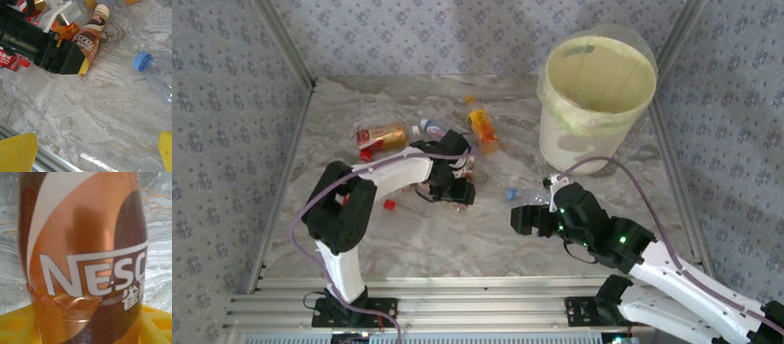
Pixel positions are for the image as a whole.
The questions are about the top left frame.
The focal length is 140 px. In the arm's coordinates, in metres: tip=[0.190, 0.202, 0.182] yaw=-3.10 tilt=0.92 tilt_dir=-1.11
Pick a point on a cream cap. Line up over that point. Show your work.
Cream cap: at (102, 10)
Going straight down, the gripper lands at: (146, 138)
Offset right in the image ≈ -0.048 m
Offset up in the image ≈ 0.279 m
Image right, in the arm's axes = (cos(yaw), sin(yaw)) = (cos(-3.10), sin(-3.10)) = (-0.999, -0.042)
Image up, in the arm's axes = (-sin(yaw), cos(yaw)) = (0.042, -0.999)
Move = offset right * image right + offset up * image up = -0.048 * (-0.999, -0.042) + 0.279 * (0.042, -0.999) = (0.060, -0.277) m
New position = tip + move = (0.190, 0.202) + (0.060, -0.277) = (0.250, -0.075) m
Length of the move = sqrt(0.060^2 + (-0.277)^2) = 0.283 m
Lined up already (within 0.02 m)? 0.283 >= 0.02, so no
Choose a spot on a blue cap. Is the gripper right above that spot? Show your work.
Blue cap: at (142, 61)
Going straight down, the gripper lands at: (146, 138)
Offset right in the image ≈ 0.020 m (measured parallel to the ground, though from here the point appears left of the landing spot)
Offset up in the image ≈ 0.114 m
Image right, in the arm's axes = (cos(yaw), sin(yaw)) = (cos(-3.10), sin(-3.10)) = (-0.999, -0.042)
Image up, in the arm's axes = (-sin(yaw), cos(yaw)) = (0.042, -0.999)
Move = offset right * image right + offset up * image up = 0.020 * (-0.999, -0.042) + 0.114 * (0.042, -0.999) = (-0.015, -0.115) m
New position = tip + move = (0.190, 0.202) + (-0.015, -0.115) = (0.175, 0.087) m
Length of the move = sqrt((-0.015)^2 + (-0.115)^2) = 0.116 m
Lined up (within 0.02 m)? 0.116 >= 0.02, so no
